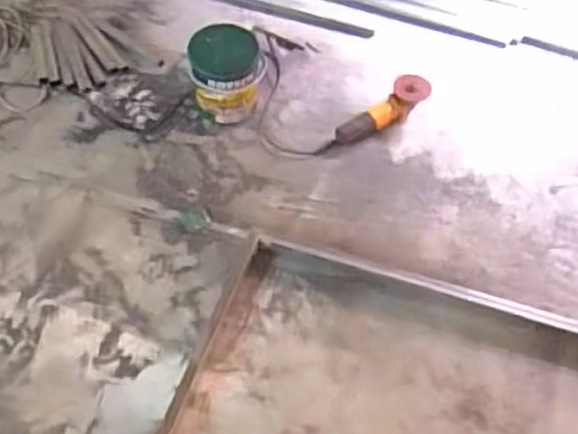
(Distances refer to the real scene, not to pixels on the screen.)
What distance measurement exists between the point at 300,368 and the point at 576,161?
33.96 inches

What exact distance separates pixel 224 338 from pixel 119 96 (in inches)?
27.22

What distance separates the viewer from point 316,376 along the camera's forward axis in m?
1.392

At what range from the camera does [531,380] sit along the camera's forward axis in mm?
1358

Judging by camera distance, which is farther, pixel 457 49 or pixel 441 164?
pixel 457 49

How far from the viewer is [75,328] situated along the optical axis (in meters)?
1.441

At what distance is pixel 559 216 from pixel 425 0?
2.448 feet

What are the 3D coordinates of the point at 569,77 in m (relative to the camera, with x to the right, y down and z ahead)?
(0.751, -0.371, 1.736)

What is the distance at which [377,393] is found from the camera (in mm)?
1364

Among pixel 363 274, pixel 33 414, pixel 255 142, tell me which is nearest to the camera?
pixel 33 414

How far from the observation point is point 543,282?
58.55 inches

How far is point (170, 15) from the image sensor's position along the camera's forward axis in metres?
1.901

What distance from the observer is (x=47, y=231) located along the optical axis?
154.5cm

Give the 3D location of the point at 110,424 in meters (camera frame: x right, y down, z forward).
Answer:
(-0.332, 0.388, 1.345)

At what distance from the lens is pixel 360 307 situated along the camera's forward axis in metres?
1.459

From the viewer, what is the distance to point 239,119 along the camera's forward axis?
1.683m

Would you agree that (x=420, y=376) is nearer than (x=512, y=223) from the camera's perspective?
Yes

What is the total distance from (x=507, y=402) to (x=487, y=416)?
0.050 m

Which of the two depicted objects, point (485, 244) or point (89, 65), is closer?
point (485, 244)

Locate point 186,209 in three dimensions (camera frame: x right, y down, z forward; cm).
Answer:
(-23.2, -1.9, 158.3)

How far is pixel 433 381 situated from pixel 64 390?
2.354 feet

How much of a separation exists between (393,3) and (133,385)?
1236 millimetres

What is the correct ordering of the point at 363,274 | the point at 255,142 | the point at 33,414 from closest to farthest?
the point at 33,414 → the point at 363,274 → the point at 255,142
